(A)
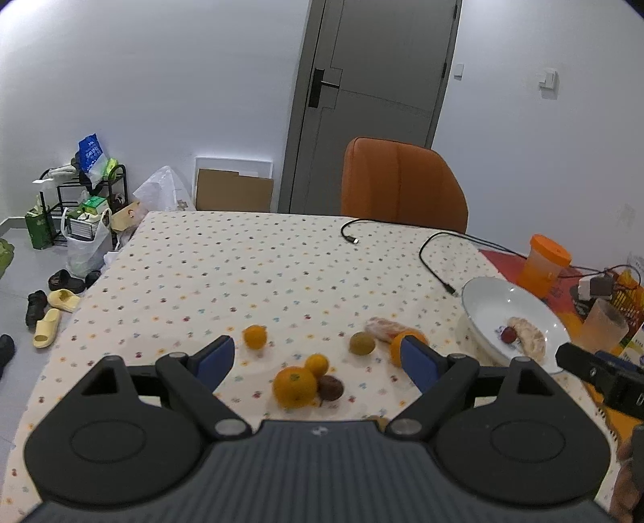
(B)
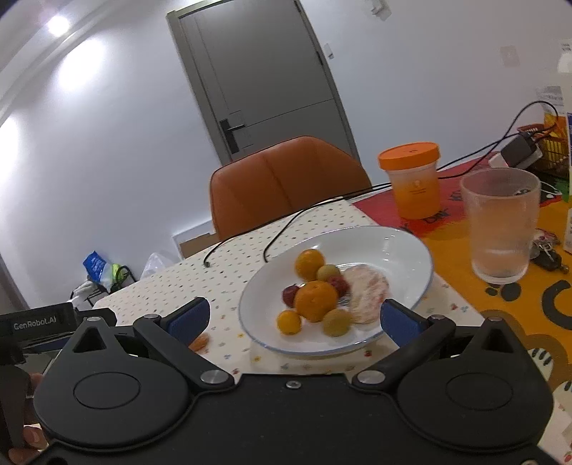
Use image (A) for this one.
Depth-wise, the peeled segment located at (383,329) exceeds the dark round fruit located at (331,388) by 7.8 centimetres.
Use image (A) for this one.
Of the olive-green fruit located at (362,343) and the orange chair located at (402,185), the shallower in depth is the olive-green fruit.
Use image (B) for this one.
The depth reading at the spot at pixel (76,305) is 153.9 centimetres.
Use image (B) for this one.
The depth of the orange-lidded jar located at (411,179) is 36.5 centimetres.
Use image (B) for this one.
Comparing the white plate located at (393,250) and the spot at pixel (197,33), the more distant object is the spot at pixel (197,33).
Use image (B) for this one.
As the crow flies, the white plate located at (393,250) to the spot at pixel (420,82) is 86.4 centimetres.
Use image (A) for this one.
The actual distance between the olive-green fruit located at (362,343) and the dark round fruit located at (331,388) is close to 7.1 centimetres.
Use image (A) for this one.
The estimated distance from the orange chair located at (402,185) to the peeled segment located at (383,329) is 57.6 centimetres.
